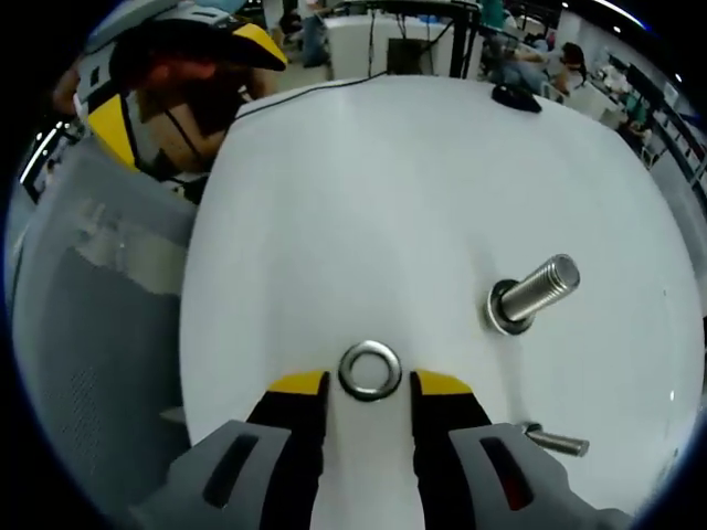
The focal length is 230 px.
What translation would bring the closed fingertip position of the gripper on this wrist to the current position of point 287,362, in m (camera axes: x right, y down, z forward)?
(-0.049, -0.006, 0.005)

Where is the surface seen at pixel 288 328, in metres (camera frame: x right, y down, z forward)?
(-0.046, 0.036, 0.139)

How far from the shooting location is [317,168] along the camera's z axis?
19.7cm

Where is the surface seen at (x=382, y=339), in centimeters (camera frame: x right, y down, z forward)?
(1.2, 4.1, 13.4)

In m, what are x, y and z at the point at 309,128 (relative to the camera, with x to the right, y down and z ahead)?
(-0.060, -0.164, 0.231)

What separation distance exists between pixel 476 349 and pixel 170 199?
0.941 feet

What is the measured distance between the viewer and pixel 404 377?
0.124m

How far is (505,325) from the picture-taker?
4.59 inches

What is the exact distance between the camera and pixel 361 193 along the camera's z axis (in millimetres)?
180

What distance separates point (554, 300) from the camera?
0.266ft

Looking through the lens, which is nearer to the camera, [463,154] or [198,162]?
[463,154]

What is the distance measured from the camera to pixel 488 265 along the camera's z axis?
5.85 inches

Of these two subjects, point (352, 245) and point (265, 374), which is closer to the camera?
point (265, 374)

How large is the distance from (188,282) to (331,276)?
0.126 m

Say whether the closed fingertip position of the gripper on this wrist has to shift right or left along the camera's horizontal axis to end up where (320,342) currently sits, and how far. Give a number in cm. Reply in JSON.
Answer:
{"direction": "left", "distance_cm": 2.9}

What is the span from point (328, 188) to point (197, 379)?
0.183 m

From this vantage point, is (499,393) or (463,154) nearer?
(499,393)

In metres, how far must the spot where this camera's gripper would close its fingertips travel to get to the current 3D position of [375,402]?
0.015

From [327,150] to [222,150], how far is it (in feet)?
0.496

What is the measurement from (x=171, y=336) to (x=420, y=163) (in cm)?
32.5

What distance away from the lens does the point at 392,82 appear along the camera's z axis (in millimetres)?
288

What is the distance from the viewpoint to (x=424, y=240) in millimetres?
160

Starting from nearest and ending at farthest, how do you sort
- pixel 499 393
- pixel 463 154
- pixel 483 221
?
pixel 499 393 → pixel 483 221 → pixel 463 154

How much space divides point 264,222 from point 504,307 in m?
0.182

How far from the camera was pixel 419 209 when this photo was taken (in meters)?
0.171

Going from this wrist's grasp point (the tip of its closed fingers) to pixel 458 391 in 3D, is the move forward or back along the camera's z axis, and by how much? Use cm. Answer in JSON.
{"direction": "back", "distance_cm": 4.6}

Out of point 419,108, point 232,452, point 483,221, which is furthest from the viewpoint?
point 419,108
